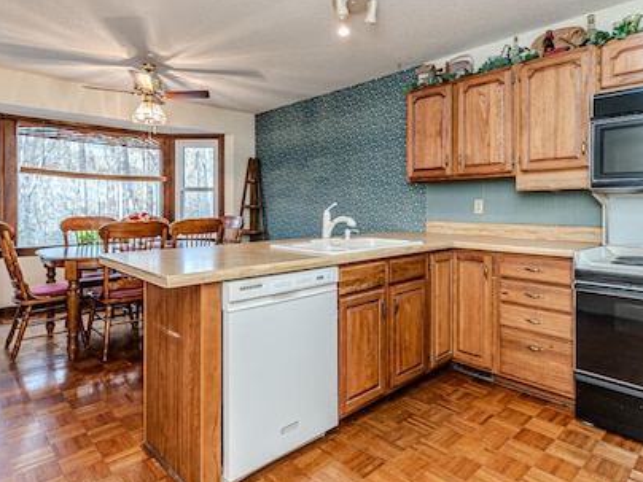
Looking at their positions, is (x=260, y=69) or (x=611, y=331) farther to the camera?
(x=260, y=69)

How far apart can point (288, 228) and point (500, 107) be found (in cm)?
294

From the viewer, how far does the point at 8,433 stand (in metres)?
2.21

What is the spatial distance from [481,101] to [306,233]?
253cm

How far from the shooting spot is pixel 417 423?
2.33 metres

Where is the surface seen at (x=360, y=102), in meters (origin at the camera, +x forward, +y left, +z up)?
(4.11, -0.38, 1.36)

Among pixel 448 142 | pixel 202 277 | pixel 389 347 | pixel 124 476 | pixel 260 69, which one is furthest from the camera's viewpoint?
pixel 260 69

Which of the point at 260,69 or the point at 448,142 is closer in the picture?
the point at 448,142

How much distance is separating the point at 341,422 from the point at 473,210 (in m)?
1.84

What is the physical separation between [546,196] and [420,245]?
1.01m

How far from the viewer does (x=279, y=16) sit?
2.61 meters

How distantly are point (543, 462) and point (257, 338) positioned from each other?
1.38m

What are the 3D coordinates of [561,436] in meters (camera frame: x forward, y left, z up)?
(2.18, -1.17, -0.94)

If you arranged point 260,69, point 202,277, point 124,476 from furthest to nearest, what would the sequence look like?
point 260,69, point 124,476, point 202,277

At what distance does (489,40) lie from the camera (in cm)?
304

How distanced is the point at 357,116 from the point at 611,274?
8.82 feet

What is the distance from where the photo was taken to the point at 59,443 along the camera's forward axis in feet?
6.99

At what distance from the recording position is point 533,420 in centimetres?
234

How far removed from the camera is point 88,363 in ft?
10.3

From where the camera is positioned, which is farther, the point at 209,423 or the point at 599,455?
the point at 599,455

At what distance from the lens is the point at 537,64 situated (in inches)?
100

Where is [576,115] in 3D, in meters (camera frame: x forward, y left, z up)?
(2.43, -1.48, 0.73)

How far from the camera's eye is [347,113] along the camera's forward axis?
167 inches
